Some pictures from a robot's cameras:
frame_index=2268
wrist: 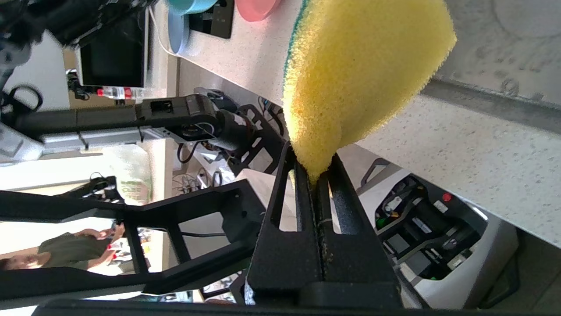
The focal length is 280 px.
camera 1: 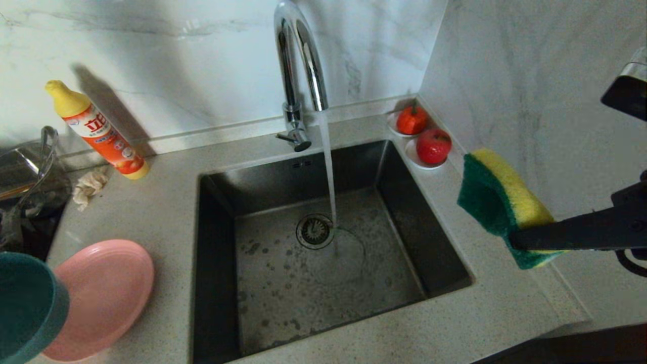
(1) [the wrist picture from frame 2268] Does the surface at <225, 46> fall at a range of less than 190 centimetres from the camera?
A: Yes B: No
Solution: A
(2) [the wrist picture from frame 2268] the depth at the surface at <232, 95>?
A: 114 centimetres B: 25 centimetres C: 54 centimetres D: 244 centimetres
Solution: D
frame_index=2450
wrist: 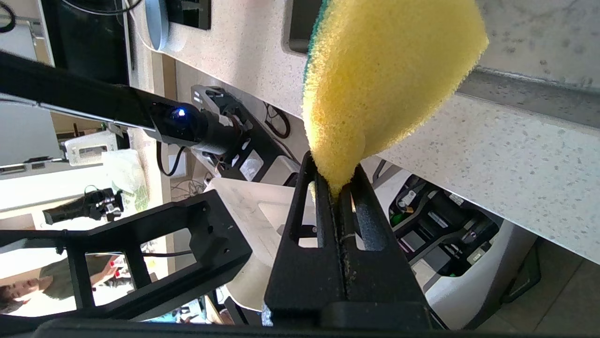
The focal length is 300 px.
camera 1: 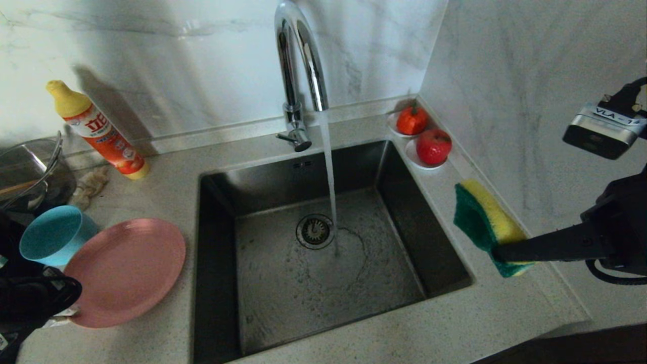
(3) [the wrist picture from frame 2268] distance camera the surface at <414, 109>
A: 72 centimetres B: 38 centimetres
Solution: B
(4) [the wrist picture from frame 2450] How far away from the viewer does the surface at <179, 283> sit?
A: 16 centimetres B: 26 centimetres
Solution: B
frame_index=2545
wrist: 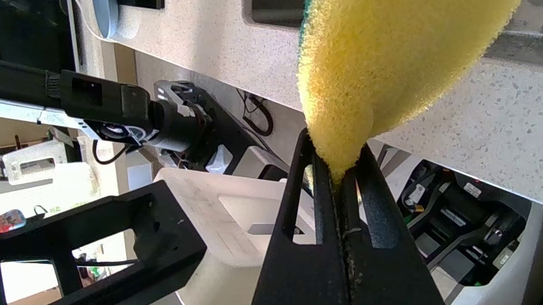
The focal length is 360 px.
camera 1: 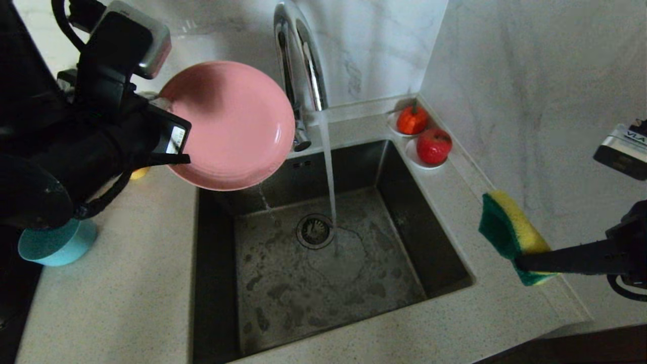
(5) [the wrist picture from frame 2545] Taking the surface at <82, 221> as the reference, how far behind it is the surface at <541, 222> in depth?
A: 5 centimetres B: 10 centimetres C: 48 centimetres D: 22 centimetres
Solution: C
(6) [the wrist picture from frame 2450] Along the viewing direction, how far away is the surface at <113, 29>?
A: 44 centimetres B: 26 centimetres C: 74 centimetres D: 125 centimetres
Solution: D
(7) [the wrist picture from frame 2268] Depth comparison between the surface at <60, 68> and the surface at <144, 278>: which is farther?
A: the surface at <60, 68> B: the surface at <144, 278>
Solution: A
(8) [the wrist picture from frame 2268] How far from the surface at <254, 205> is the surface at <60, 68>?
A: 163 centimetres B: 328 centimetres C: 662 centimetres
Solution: A
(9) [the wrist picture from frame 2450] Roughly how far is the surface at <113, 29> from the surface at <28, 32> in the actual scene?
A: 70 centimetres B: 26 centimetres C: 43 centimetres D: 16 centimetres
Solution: C
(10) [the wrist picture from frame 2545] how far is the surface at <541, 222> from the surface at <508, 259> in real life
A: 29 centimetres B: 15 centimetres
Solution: B
